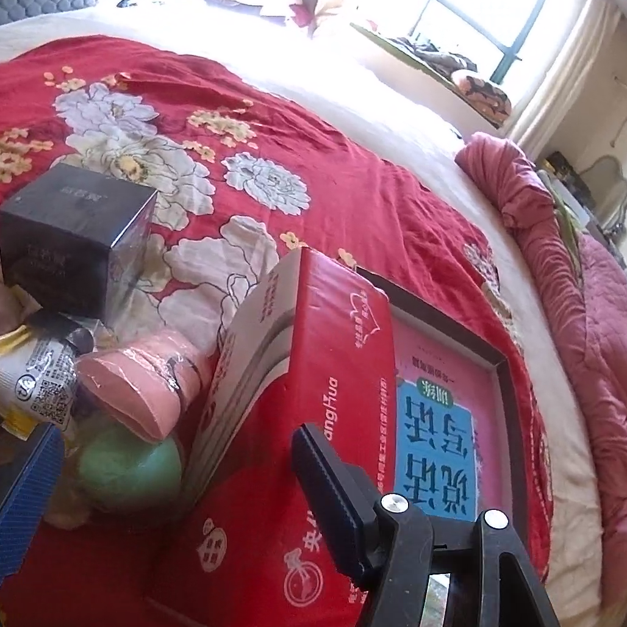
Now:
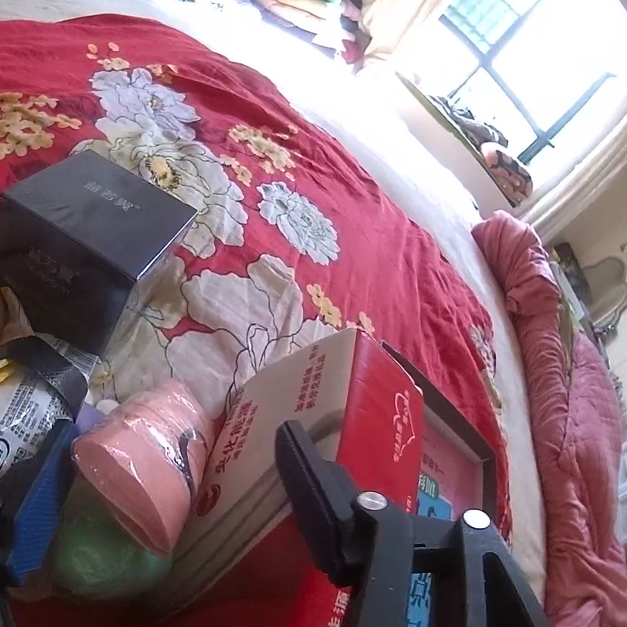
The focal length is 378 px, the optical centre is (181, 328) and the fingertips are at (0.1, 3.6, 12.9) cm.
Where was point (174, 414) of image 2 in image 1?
[162, 346]
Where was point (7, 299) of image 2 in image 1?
[19, 295]
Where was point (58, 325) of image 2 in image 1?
[64, 305]
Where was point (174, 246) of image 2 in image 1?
[146, 222]
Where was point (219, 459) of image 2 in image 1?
[214, 384]
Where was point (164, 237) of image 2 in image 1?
[130, 212]
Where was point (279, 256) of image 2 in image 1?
[250, 215]
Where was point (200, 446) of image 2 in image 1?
[189, 368]
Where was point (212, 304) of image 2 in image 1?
[192, 265]
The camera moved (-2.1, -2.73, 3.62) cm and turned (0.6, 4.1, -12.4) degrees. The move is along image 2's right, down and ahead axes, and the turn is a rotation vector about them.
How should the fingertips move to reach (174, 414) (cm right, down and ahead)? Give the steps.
Match in image 1: (162, 346)
Lens distortion: small
Without the rotation = (162, 346) rotated by (-0.6, -4.1, 12.4) degrees = (131, 343)
Parallax in y = 343 - 414 = -71 px
Pixels from centre = 343 - 328 = 15 px
Depth = (focal length × move down - pixels from centre × move ahead) / parallax = (378 × (-2.73) - 15 × 3.62) / (-71) = (-1031.94 - 54.3) / (-71) = -1086.24 / (-71) = 15.3 cm
Right of the camera = (x - centre x) × depth / focal length = (174 - 181) × 15.3 / 378 = -0.3 cm
Down from the camera = (y - centre y) × depth / focal length = (414 - 328) × 15.3 / 378 = 3.5 cm
Offset = (right, down, depth) - fingertips = (-0.3, 3.5, 15.3) - (0.1, 3.6, 12.9) = (-0.4, -0.1, 2.4) cm
Is that point where the fingertips would close? no
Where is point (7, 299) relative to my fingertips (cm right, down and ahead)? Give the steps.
Match in image 1: (19, 295)
Lens distortion: too large to triangulate
Estimated depth ≈ 17.0 cm
Right of the camera ≈ -8.5 cm
Down from the camera ≈ -1.4 cm
Offset = (right, down, depth) - fingertips = (-8.5, -1.4, 17.0) - (0.1, 3.6, 12.9) = (-8.6, -5.0, 4.1) cm
Is that point where the fingertips would close? no
